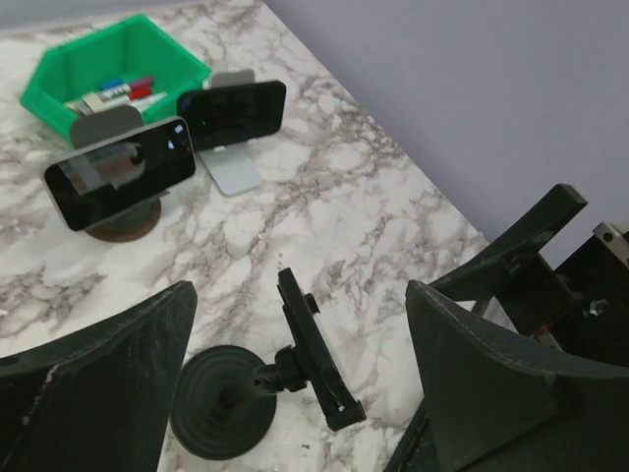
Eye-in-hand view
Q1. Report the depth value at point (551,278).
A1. 260 mm

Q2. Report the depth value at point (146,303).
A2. 117 mm

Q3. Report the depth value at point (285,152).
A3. 605 mm

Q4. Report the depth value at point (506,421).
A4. 71 mm

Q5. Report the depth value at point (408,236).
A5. 649 mm

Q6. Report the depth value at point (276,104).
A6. 509 mm

